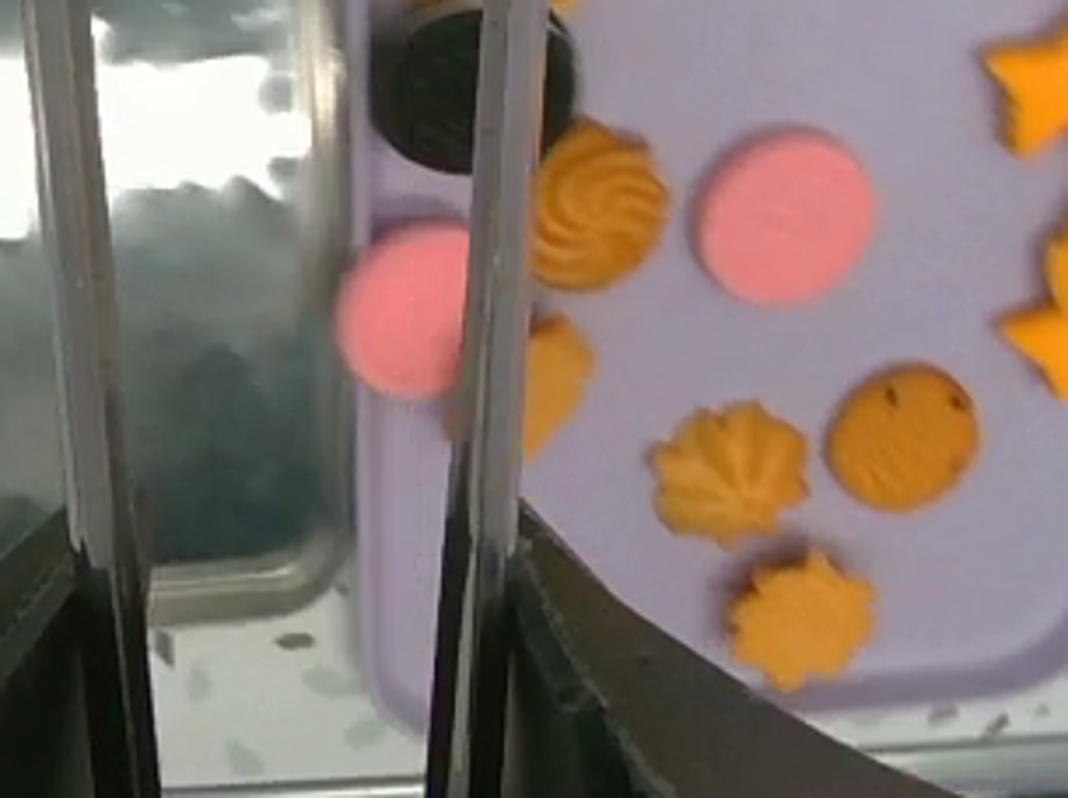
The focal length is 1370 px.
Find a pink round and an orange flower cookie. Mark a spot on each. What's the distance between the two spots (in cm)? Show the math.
Pink round: pixel (789, 204), depth ~ 33.0 cm
Orange flower cookie: pixel (604, 194), depth ~ 31.8 cm
Offset across the image ~ 4.7 cm
Depth offset = 33.0 - 31.8 = 1.2 cm
Total distance = sqrt(offset across the image**2 + depth offset**2) = sqrt(4.7**2 + 1.2**2) = 4.9 cm
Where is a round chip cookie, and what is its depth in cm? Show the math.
Position in the image: (905, 432)
Edge pixels: (850, 492), (958, 383)
Apparent size = sqrt((958 - 850)**2 + (492 - 383)**2) = 153 px
Real size ~ 4.1 cm
Depth = focal length * real size / apparent size = 1370 * 4.1 / 153 = 36.7 cm
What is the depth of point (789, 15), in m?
0.32
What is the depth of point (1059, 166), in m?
0.34
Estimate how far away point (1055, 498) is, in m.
0.39
